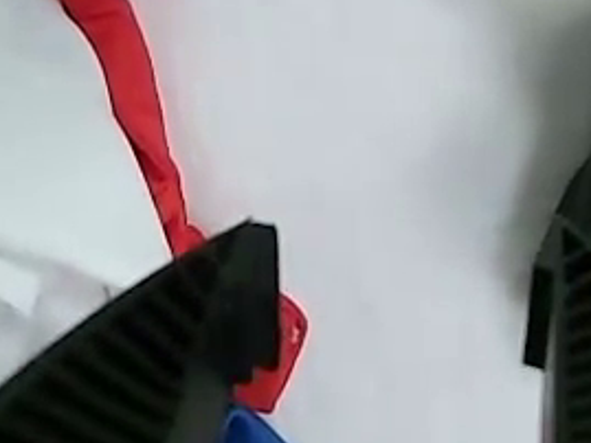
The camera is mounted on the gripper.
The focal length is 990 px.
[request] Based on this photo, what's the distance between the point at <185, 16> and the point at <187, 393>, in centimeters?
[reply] They're about 14.6 centimeters apart.
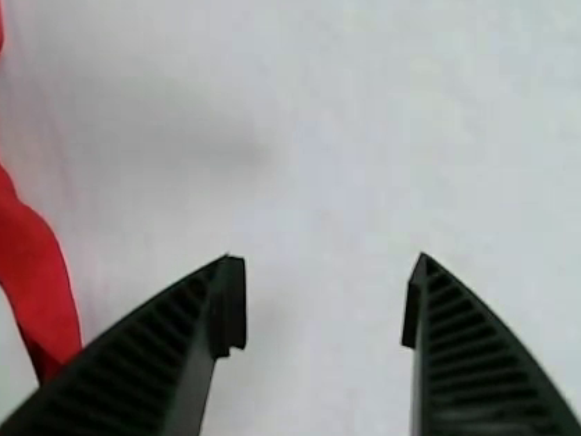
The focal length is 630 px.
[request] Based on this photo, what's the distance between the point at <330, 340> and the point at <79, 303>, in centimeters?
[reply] They're about 7.1 centimeters apart.
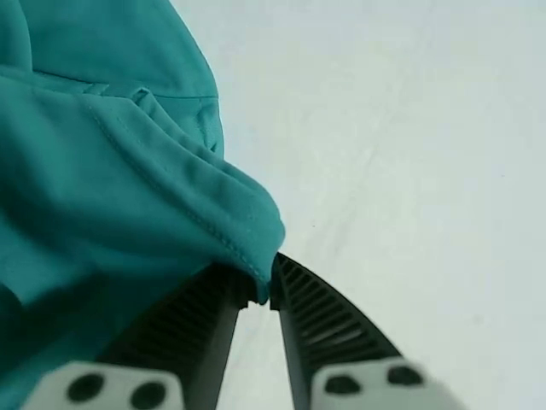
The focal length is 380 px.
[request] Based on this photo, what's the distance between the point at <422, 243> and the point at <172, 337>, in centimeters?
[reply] They're about 19.5 centimeters apart.
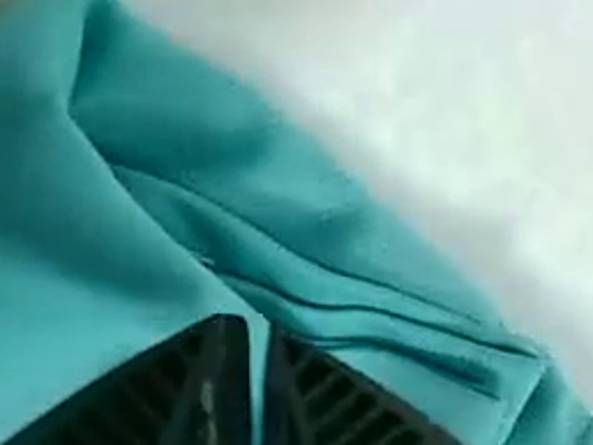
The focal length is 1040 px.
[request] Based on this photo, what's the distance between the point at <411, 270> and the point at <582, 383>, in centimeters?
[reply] They're about 4.1 centimeters apart.
